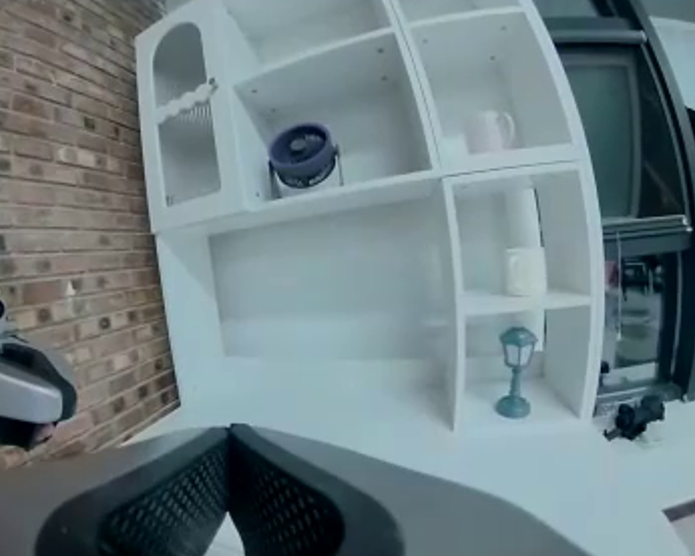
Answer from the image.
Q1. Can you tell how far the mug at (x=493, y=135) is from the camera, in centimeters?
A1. 60.7 cm

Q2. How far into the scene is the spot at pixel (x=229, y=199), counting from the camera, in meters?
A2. 0.643 m

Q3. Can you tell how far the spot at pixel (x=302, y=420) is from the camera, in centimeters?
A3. 71.0 cm

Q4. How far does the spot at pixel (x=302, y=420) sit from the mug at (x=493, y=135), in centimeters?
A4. 75.6 cm

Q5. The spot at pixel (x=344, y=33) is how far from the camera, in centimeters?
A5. 82.2 cm

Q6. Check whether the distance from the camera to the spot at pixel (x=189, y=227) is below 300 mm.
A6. no

